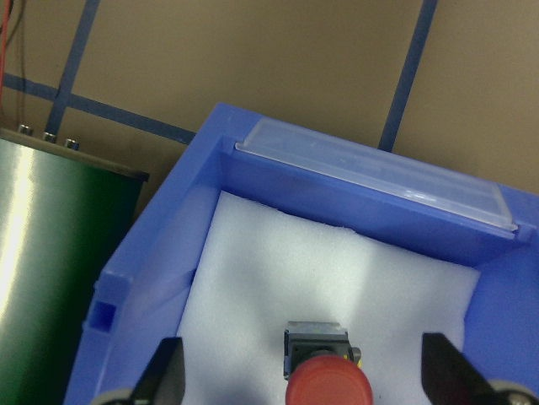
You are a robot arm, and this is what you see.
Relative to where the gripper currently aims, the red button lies 1cm to the right and 2cm down.
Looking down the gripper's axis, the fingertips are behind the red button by 1cm.
